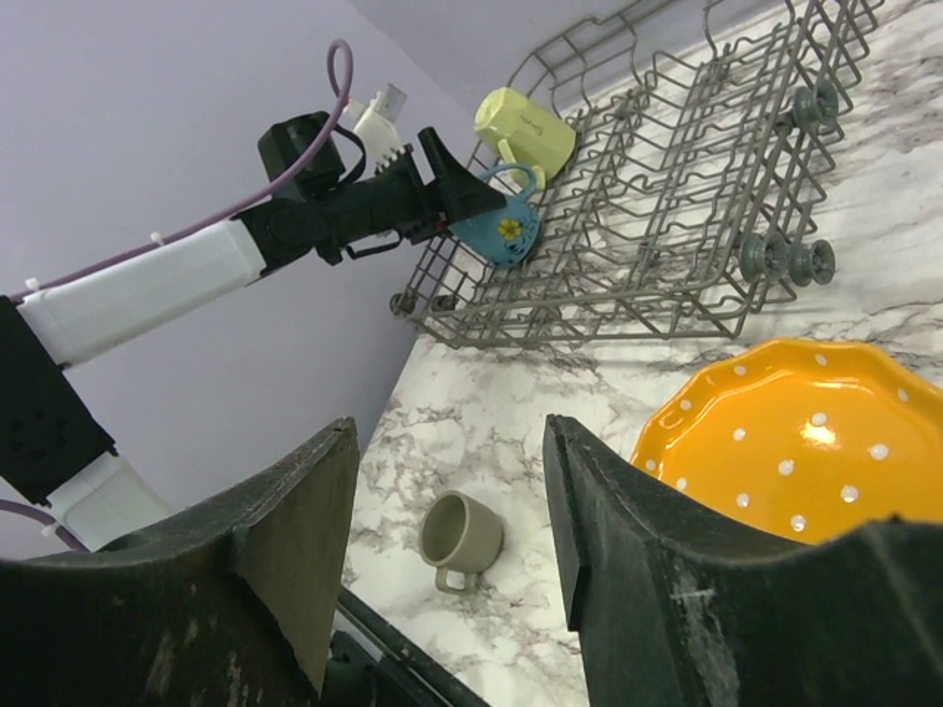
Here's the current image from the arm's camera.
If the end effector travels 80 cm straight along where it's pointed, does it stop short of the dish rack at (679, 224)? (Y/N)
N

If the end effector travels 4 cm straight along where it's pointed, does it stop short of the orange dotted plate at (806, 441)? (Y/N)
Y

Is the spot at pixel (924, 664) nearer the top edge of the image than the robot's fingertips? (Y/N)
N.

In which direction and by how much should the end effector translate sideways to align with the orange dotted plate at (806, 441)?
Estimate: 18.8 cm to the right.

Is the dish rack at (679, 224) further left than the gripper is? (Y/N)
N

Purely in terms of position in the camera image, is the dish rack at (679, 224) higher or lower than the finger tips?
The dish rack at (679, 224) is higher in the camera image.

